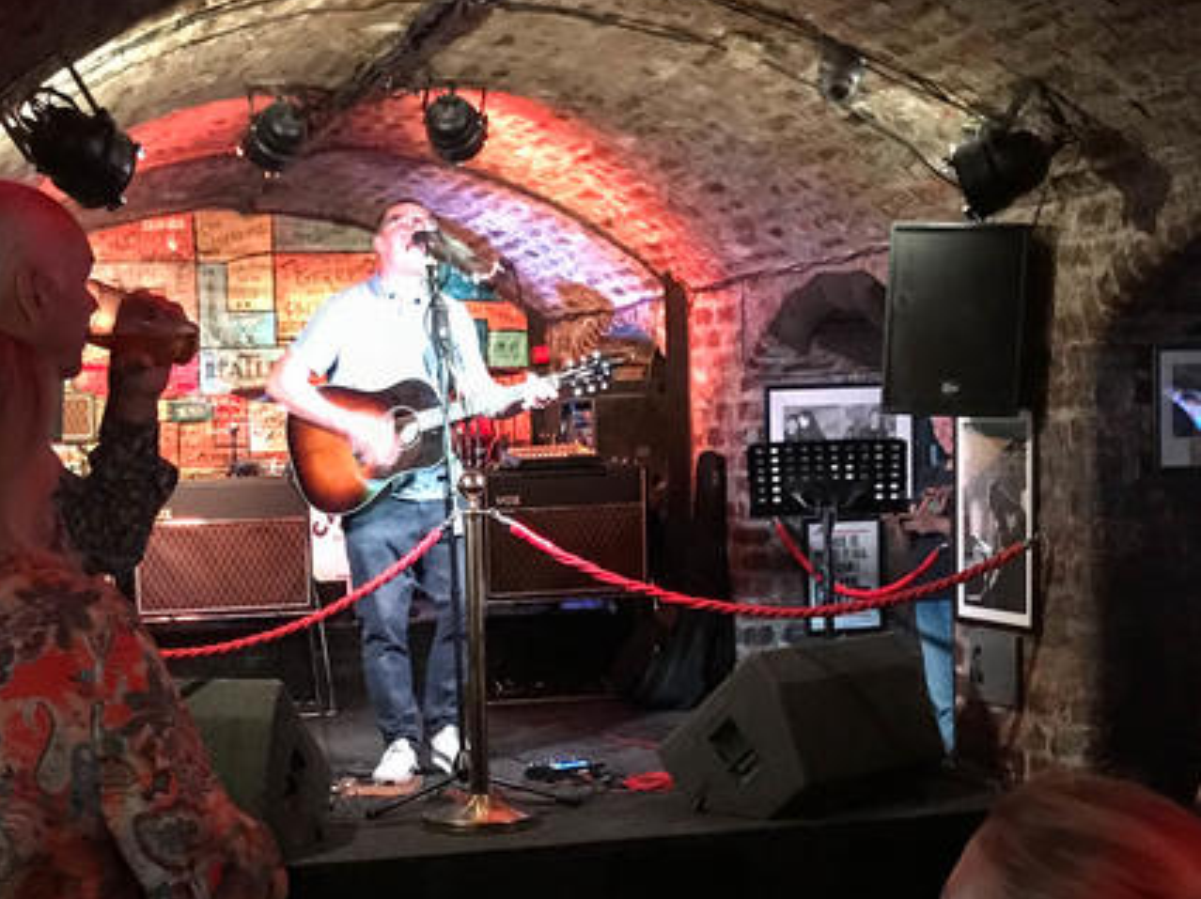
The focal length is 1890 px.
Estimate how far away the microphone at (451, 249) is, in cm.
533.6
